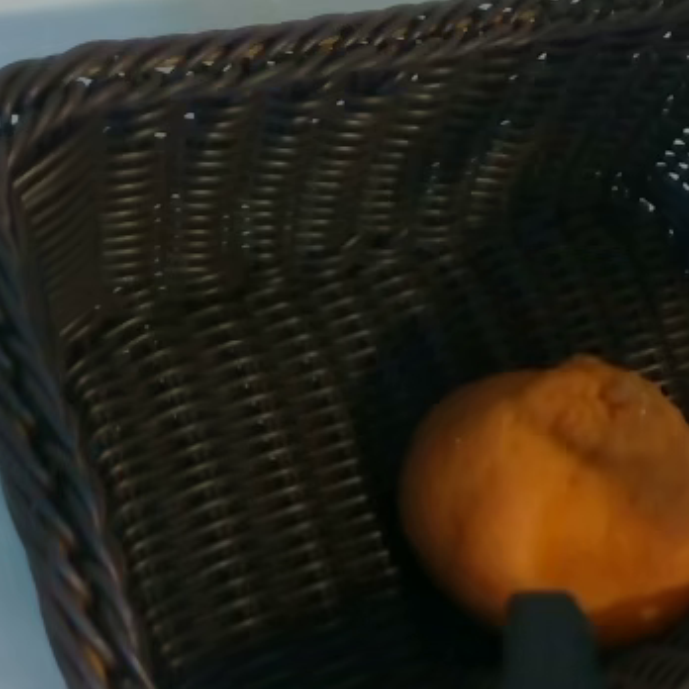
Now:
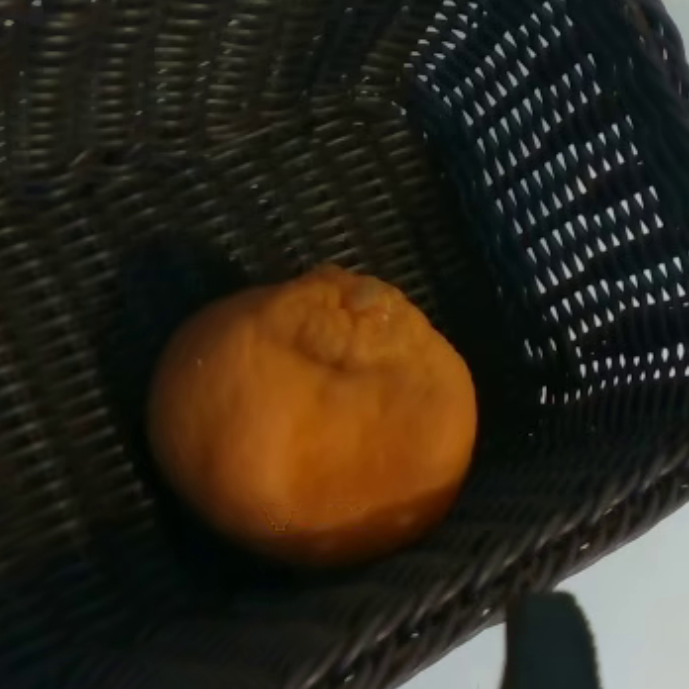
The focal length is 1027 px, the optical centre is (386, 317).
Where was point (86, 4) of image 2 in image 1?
[381, 105]
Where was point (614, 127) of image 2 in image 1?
out of view
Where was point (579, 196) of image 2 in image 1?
out of view
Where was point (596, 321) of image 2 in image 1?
out of view
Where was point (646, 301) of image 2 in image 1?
out of view
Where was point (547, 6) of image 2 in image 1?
out of view
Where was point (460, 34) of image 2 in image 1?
out of view
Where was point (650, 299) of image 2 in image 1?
out of view
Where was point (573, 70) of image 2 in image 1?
out of view
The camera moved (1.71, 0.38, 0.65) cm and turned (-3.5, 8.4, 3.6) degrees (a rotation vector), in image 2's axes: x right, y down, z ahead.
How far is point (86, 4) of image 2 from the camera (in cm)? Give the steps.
Match in image 1: (381, 105)
Lens distortion: small
Without the rotation = (381, 105) rotated by (3.5, -8.4, -3.6) degrees = (212, 41)
Disparity in x = 212 - 86 = 126 px
Pixels from centre = 212 - 386 = -174 px
Depth = (focal length * move right - pixels from centre * move ahead) / disparity = (1027 * 1.71 - (-174) * 0.65) / 126 = (1756.17 - (-113.1)) / 126 = 1869.27 / 126 = 14.8 cm
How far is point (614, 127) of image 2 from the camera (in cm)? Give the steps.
Match in image 1: out of view, so can't triangulate
Estimated depth ≈ 20.4 cm
